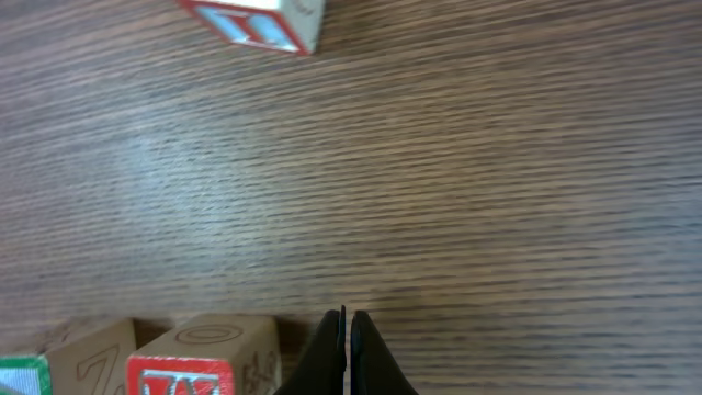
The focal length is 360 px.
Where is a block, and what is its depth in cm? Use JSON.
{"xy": [215, 357], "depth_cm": 8.7}
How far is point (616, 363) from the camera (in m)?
0.097
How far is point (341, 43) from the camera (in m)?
0.108
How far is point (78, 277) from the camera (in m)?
0.129
